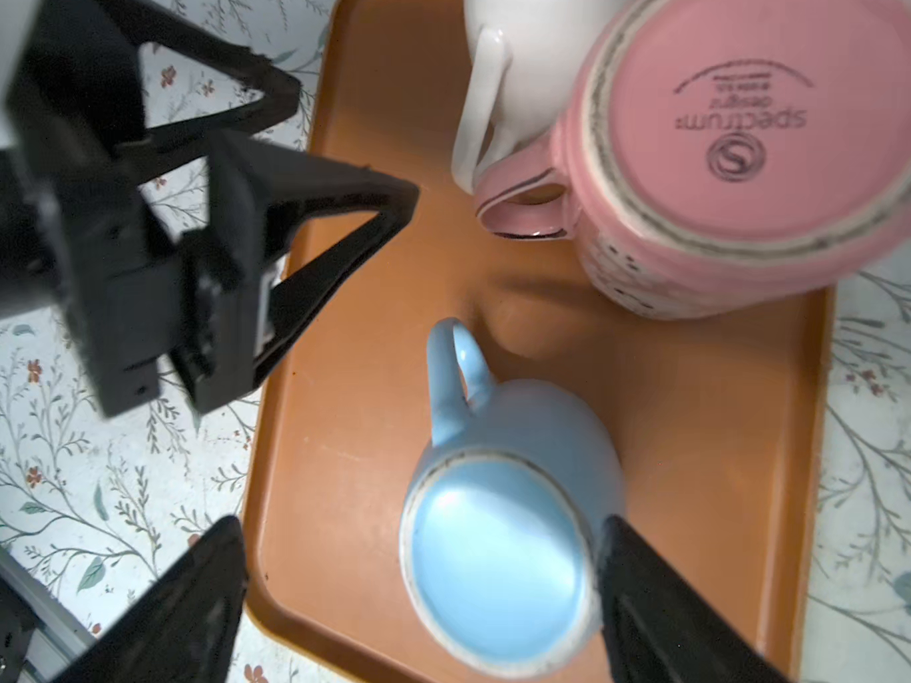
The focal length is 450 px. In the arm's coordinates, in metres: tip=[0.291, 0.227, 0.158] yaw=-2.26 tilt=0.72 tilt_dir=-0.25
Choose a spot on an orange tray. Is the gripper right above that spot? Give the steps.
Orange tray: pixel (708, 393)
Where the gripper would land: (459, 496)
Error right in the picture ≈ 0.086 m
Error up in the picture ≈ 0.023 m
Picture right, in the arm's axes = (cos(yaw), sin(yaw)) = (cos(-2.26), sin(-2.26)) = (-0.636, -0.772)
Picture up, in the arm's axes = (-sin(yaw), cos(yaw)) = (0.772, -0.636)
Move = error right * picture right + error up * picture up = 0.086 * (-0.636, -0.772) + 0.023 * (0.772, -0.636) = (-0.037, -0.081) m
New position = tip + move = (0.291, 0.227) + (-0.037, -0.081) = (0.254, 0.146) m
Distance to move = sqrt((-0.037)^2 + (-0.081)^2) = 0.089 m
Lined up (within 0.02 m)? 0.089 >= 0.02, so no
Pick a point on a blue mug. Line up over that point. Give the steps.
Blue mug: pixel (513, 498)
Where the gripper would land: (459, 496)
Error right in the picture ≈ 0.015 m
Error up in the picture ≈ 0.001 m
Picture right, in the arm's axes = (cos(yaw), sin(yaw)) = (cos(-2.26), sin(-2.26)) = (-0.636, -0.772)
Picture up, in the arm's axes = (-sin(yaw), cos(yaw)) = (0.772, -0.636)
Move = error right * picture right + error up * picture up = 0.015 * (-0.636, -0.772) + 0.001 * (0.772, -0.636) = (-0.009, -0.012) m
New position = tip + move = (0.291, 0.227) + (-0.009, -0.012) = (0.282, 0.215) m
Distance to move = sqrt((-0.009)^2 + (-0.012)^2) = 0.015 m
Lined up already (within 0.02 m)? 0.015 < 0.02, so yes
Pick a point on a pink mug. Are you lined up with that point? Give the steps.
Pink mug: pixel (752, 149)
Where the gripper would land: (459, 496)
Error right in the picture ≈ 0.077 m
Error up in the picture ≈ 0.083 m
Picture right, in the arm's axes = (cos(yaw), sin(yaw)) = (cos(-2.26), sin(-2.26)) = (-0.636, -0.772)
Picture up, in the arm's axes = (-sin(yaw), cos(yaw)) = (0.772, -0.636)
Move = error right * picture right + error up * picture up = 0.077 * (-0.636, -0.772) + 0.083 * (0.772, -0.636) = (0.015, -0.112) m
New position = tip + move = (0.291, 0.227) + (0.015, -0.112) = (0.306, 0.115) m
Distance to move = sqrt(0.015^2 + (-0.112)^2) = 0.113 m
Lined up (within 0.02 m)? 0.113 >= 0.02, so no
